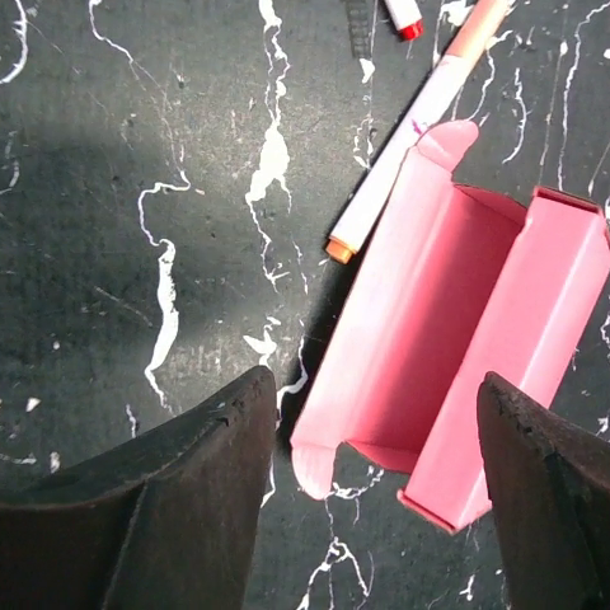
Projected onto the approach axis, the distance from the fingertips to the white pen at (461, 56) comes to 0.133 m.
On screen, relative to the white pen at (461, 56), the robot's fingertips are lower.
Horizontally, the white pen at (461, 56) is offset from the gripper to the right.
